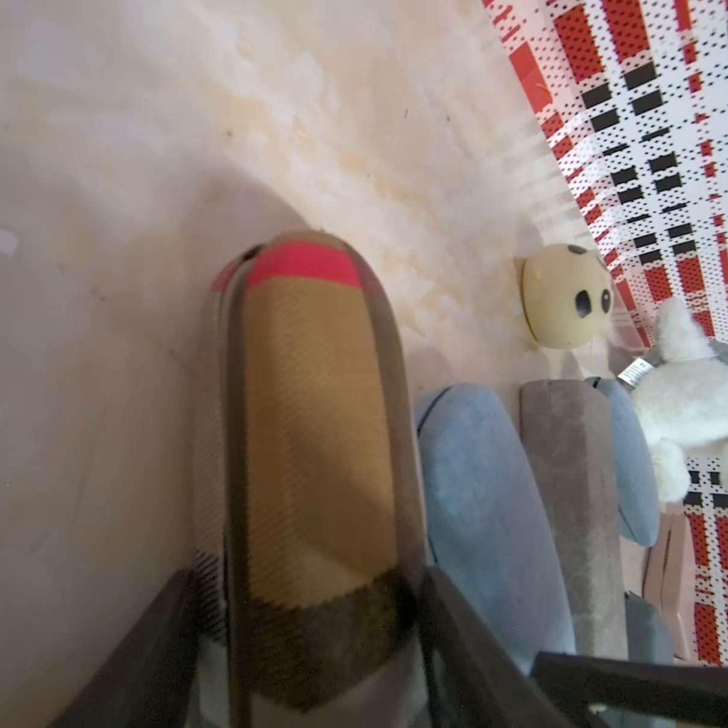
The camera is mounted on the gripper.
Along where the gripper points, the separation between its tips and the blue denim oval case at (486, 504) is 4.6 cm.
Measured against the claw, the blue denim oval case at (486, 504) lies right.
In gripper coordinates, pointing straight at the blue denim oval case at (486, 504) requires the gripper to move down.
